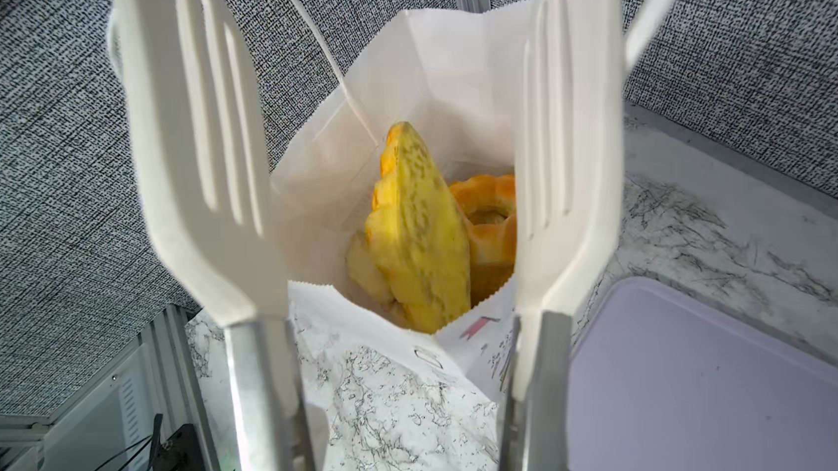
For the flat lavender tray located at (728,409), what's the left/right correction for the gripper? Answer in inches. Return JSON. Positive means right.

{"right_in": 10.9}

Distance of the white paper bag located at (419,75) from the lens? Answer in inches. Return JSON.

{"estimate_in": 10.5}

Estimate how much forward motion is left before the fingertips come level with the yellow croissant located at (421,230). Answer in inches. Return JSON.

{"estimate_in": 5.5}

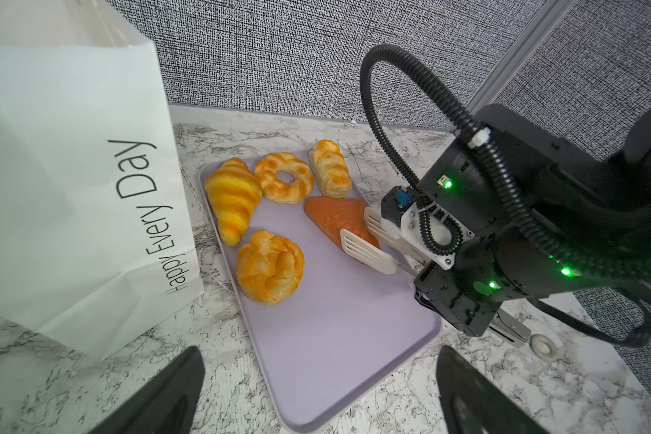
For the orange-brown triangle bread located at (335,218), what's the left/right correction for the gripper? Answer in inches. Return JSON. Use signs: + is right.

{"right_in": 1.3}

Distance of the purple tray located at (335,356) from the lens? Answer in inches. Return JSON.

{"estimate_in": 12.2}

Estimate how much forward motion is left before the fingertips come level with the orange-brown triangle bread located at (335,218). Answer in inches. Return JSON.

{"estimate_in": 11.4}

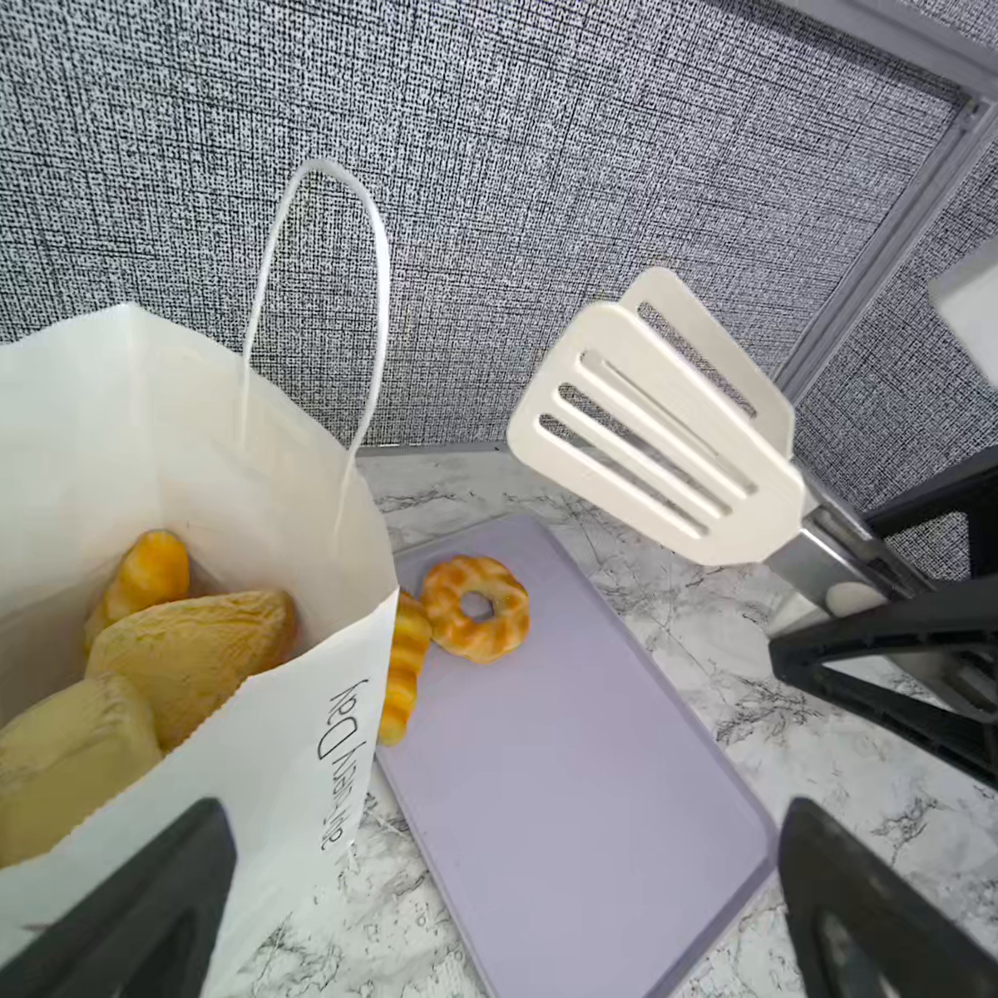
For the white paper bag located at (24,448), what's the left/right correction for the gripper? Answer in inches. Return JSON. Count right as positive.

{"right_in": -8.6}

Distance of the white paper bag located at (24,448) from the lens? Answer in inches. Return JSON.

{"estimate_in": 10.2}

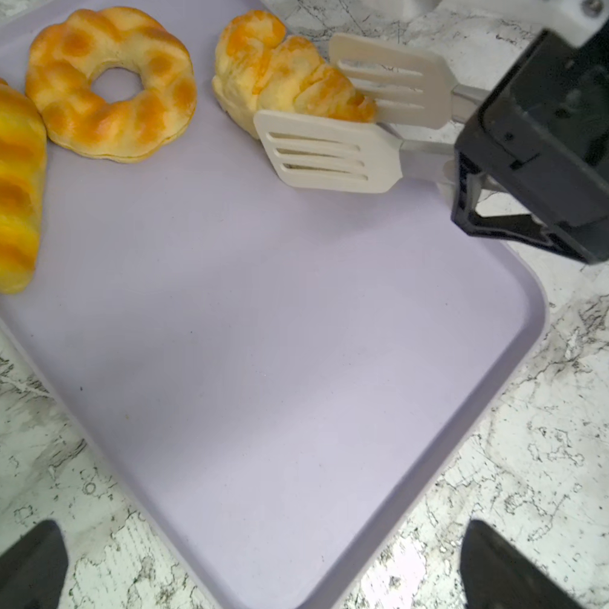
Distance of the paler flaky pastry located at (263,75) from the lens? Answer in inches. Return JSON.

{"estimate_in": 9.8}

